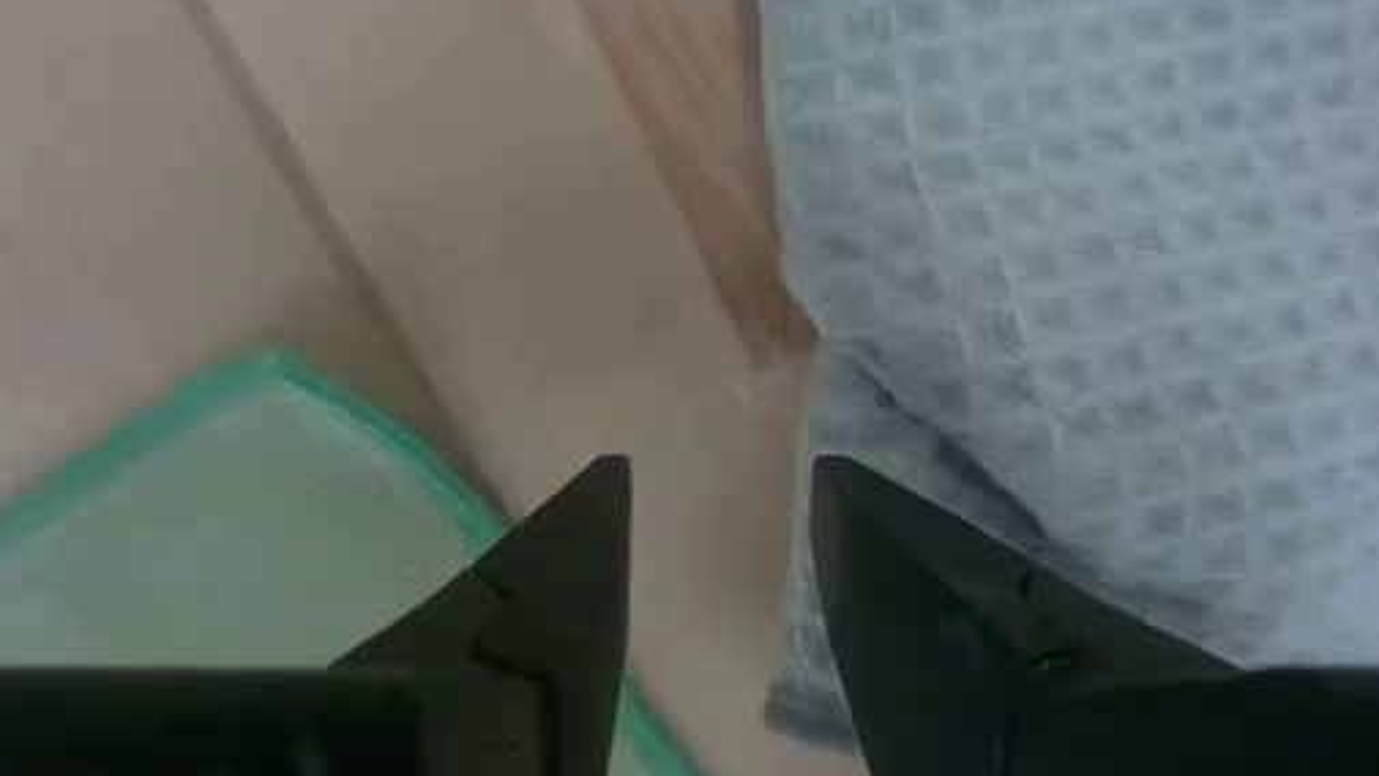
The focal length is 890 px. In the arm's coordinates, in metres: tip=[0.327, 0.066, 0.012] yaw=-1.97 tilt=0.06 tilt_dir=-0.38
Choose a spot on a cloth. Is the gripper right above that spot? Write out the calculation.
Cloth: pixel (1134, 45)
Going straight down, the gripper lands at: (705, 409)
Error right in the image ~ 0.056 m
Error up in the image ~ 0.053 m
Image right, in the arm's axes = (cos(yaw), sin(yaw)) = (cos(-1.97), sin(-1.97)) = (-0.389, -0.921)
Image up, in the arm's axes = (-sin(yaw), cos(yaw)) = (0.921, -0.389)
Move = error right * image right + error up * image up = 0.056 * (-0.389, -0.921) + 0.053 * (0.921, -0.389) = (0.027, -0.072) m
Target = tip + move = (0.327, 0.066) + (0.027, -0.072) = (0.354, -0.006) m
Distance to move = sqrt(0.027**2 + (-0.072)**2) = 0.077 m
Lined up (within 0.02 m)? 0.077 >= 0.02, so no
